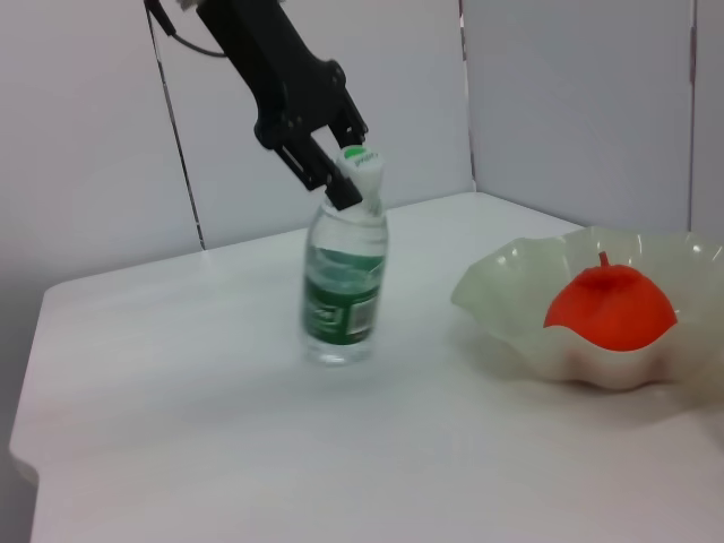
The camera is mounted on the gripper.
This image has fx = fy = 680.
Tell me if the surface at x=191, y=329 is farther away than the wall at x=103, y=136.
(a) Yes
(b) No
(b) No

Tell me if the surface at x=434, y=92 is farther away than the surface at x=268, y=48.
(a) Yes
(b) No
(a) Yes

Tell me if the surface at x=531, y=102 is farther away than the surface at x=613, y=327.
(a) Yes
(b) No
(a) Yes

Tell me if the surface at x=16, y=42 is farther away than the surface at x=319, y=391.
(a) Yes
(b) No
(a) Yes

